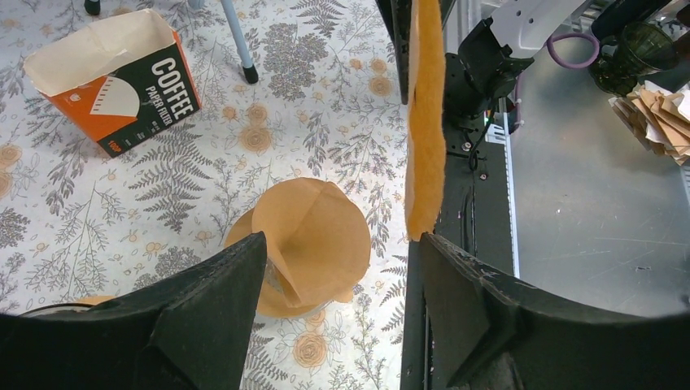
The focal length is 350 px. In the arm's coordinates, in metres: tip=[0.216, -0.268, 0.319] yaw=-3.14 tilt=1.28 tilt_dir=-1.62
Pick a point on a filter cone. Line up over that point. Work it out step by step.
Filter cone: pixel (313, 236)
Spot straight below the gripper: (314, 291)
Error right in the image ≈ 0.000 m
Error up in the image ≈ 0.060 m
Image right, in the arm's axes = (cos(yaw), sin(yaw)) = (cos(-3.14), sin(-3.14)) = (-1.000, -0.002)
Image up, in the arm's axes = (-sin(yaw), cos(yaw)) = (0.002, -1.000)
Move = error right × image right + error up × image up = 0.000 × (-1.000, -0.002) + 0.060 × (0.002, -1.000) = (0.000, -0.060) m
New position = tip + move = (0.216, -0.268) + (0.000, -0.060) = (0.216, -0.328) m
Distance to move = √(0.000² + (-0.060)²) = 0.060 m
Lined up to begin with (within 0.02 m)? 0.060 ≥ 0.02, so no
